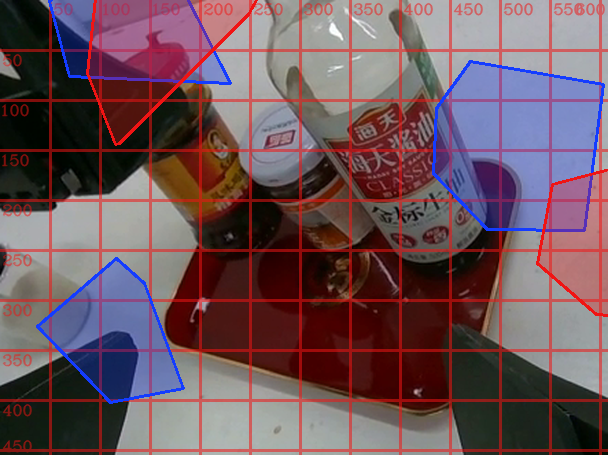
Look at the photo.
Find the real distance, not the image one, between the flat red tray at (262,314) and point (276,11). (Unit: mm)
226
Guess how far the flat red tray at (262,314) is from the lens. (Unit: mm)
387
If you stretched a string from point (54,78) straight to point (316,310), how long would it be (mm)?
218
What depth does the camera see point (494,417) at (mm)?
105
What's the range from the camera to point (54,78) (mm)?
217
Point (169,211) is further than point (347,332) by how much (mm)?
164
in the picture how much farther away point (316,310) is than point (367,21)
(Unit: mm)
156
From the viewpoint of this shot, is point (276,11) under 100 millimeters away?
nope
